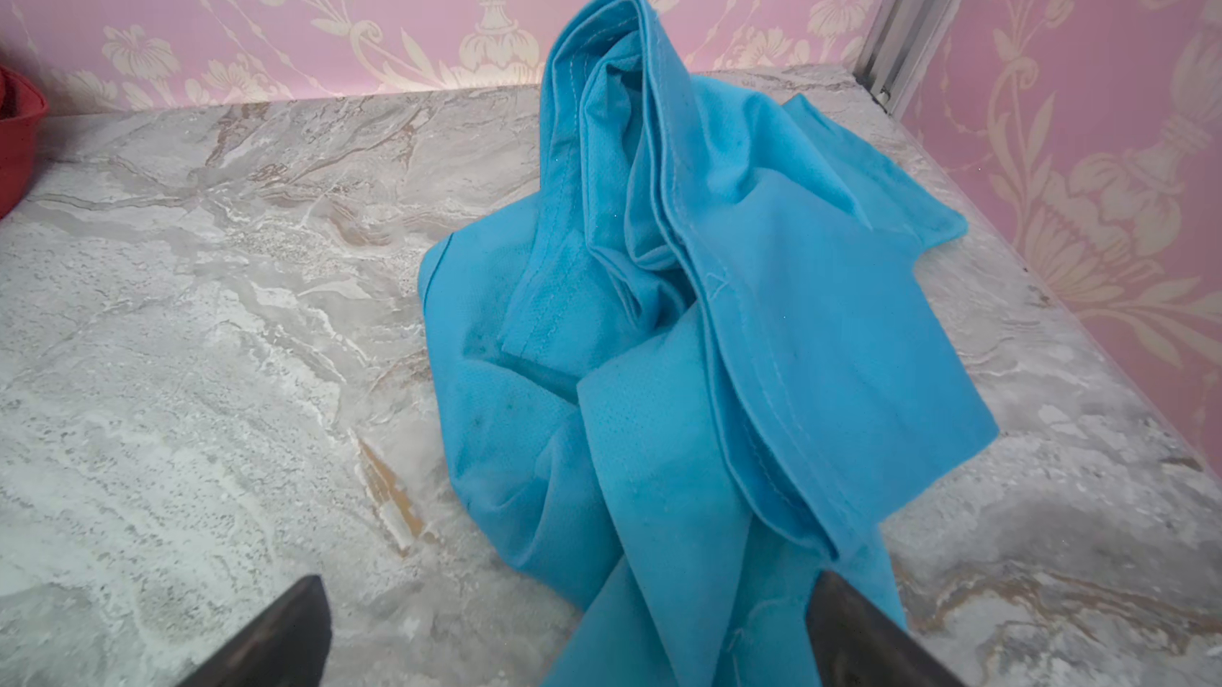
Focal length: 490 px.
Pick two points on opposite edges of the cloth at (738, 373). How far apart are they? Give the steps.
True span ≈ 19.0 cm
Edges: (440, 417), (949, 342)
Apparent span = sqrt((949 - 440)^2 + (417 - 342)^2) = 514 px
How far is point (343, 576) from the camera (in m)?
0.173
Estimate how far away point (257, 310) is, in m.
0.248
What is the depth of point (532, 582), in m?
0.170
